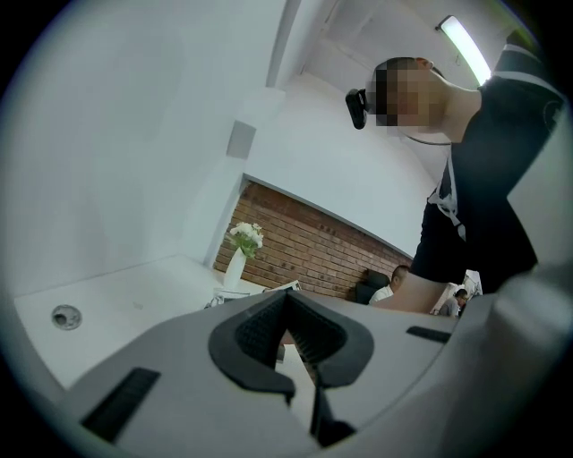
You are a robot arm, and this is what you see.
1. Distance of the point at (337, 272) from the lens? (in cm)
114.3 cm.
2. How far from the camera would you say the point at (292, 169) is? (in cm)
94.1 cm.
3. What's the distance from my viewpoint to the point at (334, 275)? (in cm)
113.4 cm.
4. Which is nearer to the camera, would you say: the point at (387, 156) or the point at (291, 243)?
The point at (291, 243).
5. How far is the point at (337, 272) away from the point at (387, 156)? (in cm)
143.9 cm.
